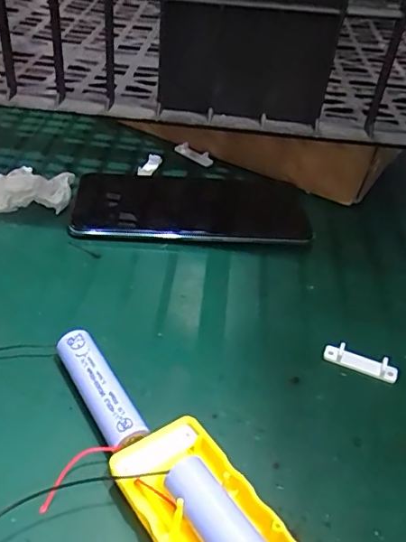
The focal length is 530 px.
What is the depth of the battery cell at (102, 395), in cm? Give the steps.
Opposite edges: (69, 331), (130, 441)
Actual size across the view ≈ 5.9 cm
Size in pixels = √((130 - 69)² + (441 - 331)²) = 126 px
Distance = focal length × actual size / size in pixels = 530 × 5.9 / 126 = 24.8 cm
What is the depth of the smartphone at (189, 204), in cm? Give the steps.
Opposite edges: (72, 207), (308, 216)
Actual size across the view ≈ 16.8 cm
Size in pixels = √((308 - 72)² + (216 - 207)²) = 236 px
Distance = focal length × actual size / size in pixels = 530 × 16.8 / 236 = 37.7 cm
